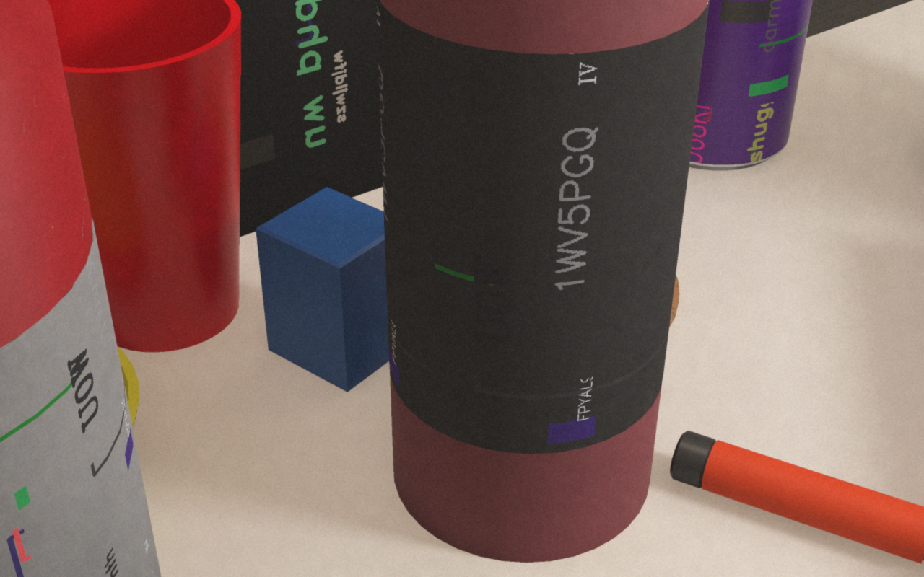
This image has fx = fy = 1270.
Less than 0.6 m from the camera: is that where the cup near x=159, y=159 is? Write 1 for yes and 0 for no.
1
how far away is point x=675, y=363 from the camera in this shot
0.417 m.
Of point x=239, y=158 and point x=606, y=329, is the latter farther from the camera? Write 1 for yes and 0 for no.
0
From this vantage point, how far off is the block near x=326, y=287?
0.384 m.
